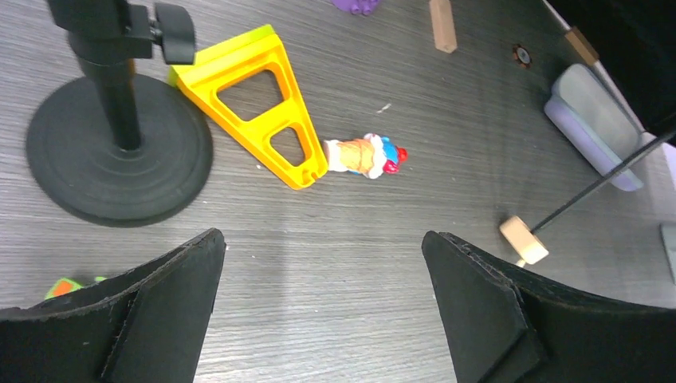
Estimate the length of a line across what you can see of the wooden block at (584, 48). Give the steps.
Physical span ≈ 7.7 cm
Edges: (569, 30), (595, 62)
Span in pixels = √((595 - 569)² + (62 - 30)²) = 41 px
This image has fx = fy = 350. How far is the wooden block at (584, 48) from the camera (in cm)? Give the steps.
Distance from the camera = focal length × physical span / span in pixels = 350 × 7.7 / 41 = 65.7 cm
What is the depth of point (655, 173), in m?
0.635
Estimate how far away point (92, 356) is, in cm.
6.5
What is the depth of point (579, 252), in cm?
46.8
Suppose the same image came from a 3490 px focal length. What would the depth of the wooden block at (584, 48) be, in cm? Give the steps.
Distance from the camera = focal length × physical span / span in pixels = 3490 × 7.7 / 41 = 655.4 cm
